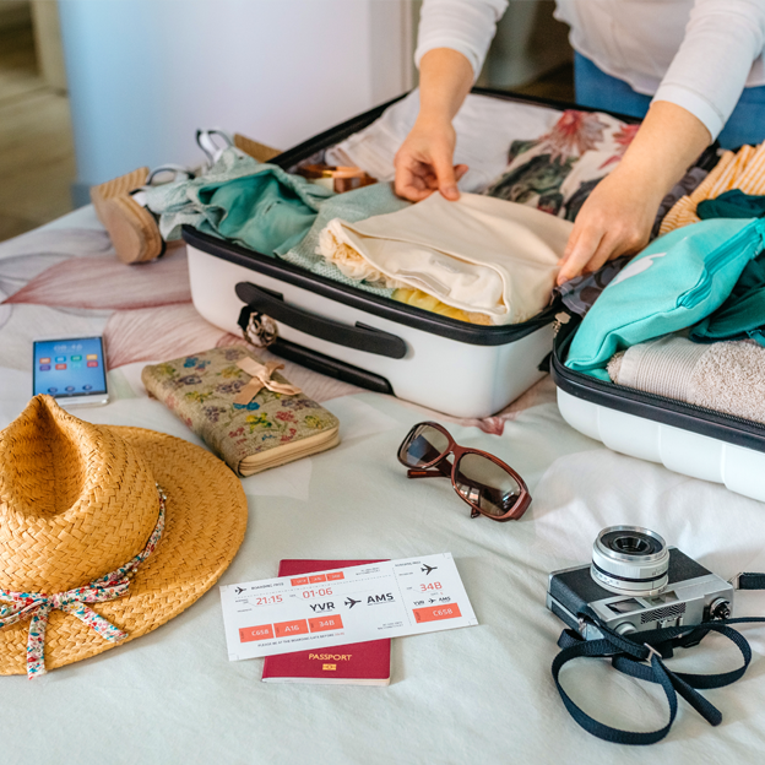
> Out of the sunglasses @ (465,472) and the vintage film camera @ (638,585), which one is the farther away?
The sunglasses is more distant.
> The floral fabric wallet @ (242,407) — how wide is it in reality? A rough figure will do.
0.09 metres, roughly.
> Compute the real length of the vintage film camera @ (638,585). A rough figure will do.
Roughly 0.13 metres at its longest.
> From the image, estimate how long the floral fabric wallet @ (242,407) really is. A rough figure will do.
close to 0.18 metres
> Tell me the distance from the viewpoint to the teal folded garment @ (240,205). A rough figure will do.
1.29 metres, roughly.
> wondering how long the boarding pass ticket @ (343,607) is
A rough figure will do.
I'd say 0.18 metres.
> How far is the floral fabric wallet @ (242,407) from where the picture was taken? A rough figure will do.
Depth: 1.11 metres.
